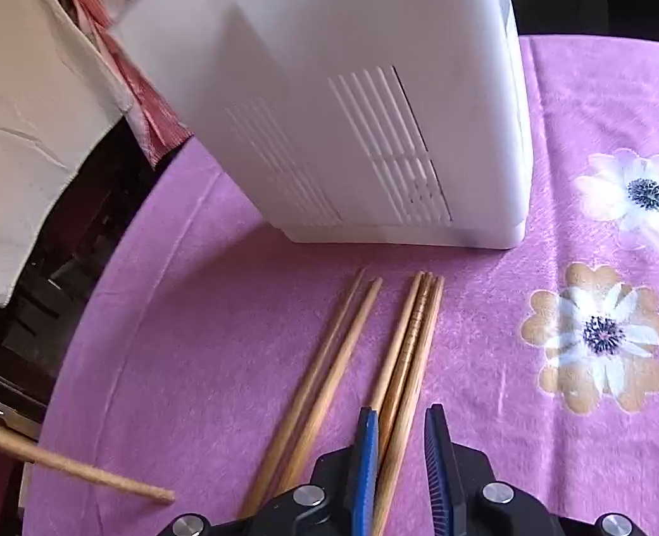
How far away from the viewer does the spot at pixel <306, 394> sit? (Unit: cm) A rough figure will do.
Its depth is about 16 centimetres.
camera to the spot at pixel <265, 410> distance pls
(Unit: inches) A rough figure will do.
It's about 7 inches away.
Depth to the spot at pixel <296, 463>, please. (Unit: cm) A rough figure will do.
Roughly 15 centimetres from the viewpoint.
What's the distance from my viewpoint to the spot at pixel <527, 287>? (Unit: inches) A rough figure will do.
6 inches, roughly.
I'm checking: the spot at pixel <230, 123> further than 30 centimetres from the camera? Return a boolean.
False
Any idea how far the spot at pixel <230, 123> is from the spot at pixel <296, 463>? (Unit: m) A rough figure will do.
Close to 0.14 metres.
